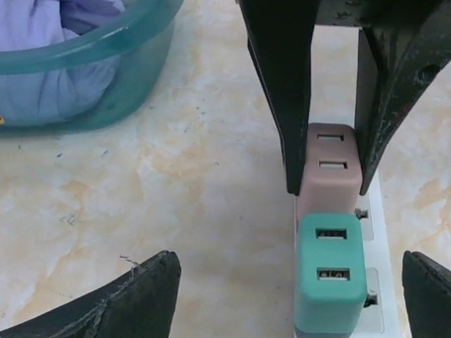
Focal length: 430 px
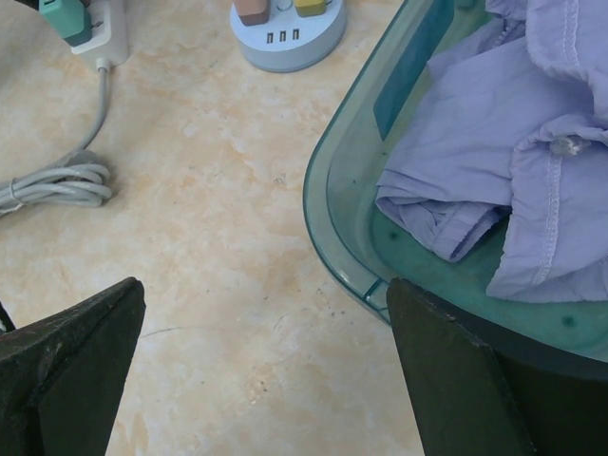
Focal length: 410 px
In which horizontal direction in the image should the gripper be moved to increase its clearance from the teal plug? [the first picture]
left
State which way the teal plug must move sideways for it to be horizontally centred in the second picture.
right
